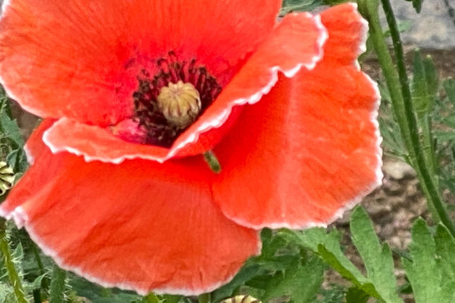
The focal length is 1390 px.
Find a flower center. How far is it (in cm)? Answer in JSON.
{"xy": [172, 98], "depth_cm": 27.0}
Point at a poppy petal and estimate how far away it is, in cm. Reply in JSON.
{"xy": [131, 10], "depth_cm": 27.0}
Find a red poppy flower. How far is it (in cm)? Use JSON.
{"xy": [179, 102], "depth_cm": 26.8}
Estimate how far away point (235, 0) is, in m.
0.267
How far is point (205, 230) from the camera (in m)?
0.250
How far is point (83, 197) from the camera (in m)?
0.247
